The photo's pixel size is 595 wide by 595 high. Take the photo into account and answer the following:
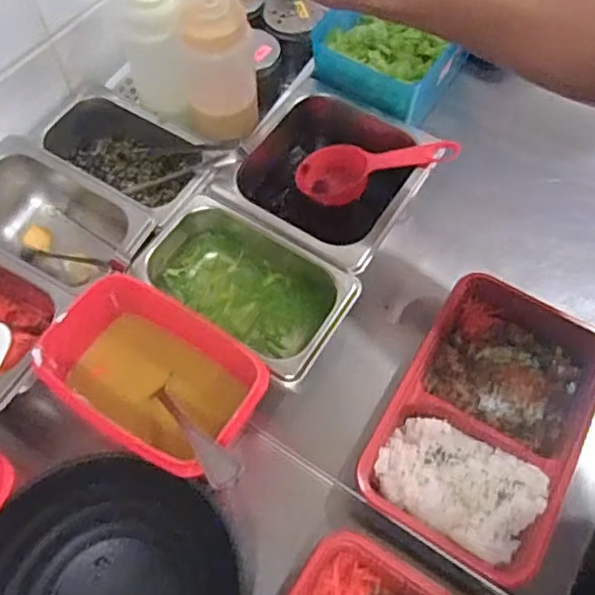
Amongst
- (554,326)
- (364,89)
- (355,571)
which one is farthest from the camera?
(364,89)

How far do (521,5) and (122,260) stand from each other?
360 mm

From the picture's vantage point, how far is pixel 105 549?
0.484 meters

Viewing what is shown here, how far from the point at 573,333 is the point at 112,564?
401 millimetres

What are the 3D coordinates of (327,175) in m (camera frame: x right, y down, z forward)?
(0.030, -0.121, 0.621)

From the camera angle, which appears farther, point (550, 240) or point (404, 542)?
point (550, 240)

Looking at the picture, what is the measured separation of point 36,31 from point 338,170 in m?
0.297

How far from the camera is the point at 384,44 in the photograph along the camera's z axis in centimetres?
64.8

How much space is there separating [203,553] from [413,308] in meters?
0.272

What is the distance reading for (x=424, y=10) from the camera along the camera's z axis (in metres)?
0.442

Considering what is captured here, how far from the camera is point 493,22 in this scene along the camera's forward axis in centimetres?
42.7

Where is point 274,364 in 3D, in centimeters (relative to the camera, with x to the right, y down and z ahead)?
(-1.7, 5.0, 50.3)

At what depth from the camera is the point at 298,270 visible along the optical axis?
1.871 feet

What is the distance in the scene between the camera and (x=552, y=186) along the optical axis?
2.172 feet

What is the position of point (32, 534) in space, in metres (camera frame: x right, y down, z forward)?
(-0.182, 0.161, 0.472)

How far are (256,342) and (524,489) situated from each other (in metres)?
0.235

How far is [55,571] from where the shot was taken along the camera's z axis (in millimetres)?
470

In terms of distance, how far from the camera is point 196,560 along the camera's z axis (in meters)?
0.496

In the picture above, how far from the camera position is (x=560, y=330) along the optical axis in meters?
0.546

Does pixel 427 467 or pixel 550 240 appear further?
pixel 550 240

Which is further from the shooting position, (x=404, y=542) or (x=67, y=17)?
(x=67, y=17)

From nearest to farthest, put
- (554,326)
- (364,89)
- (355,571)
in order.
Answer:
1. (355,571)
2. (554,326)
3. (364,89)

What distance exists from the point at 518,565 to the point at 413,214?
0.322 m
